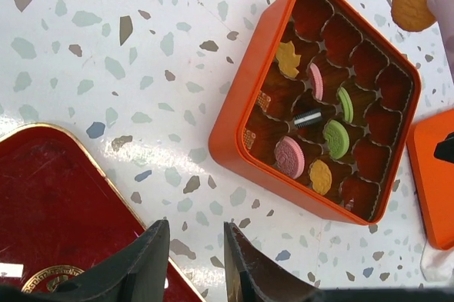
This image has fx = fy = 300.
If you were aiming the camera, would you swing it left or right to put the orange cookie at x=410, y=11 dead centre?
right
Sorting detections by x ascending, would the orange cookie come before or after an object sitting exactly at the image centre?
after
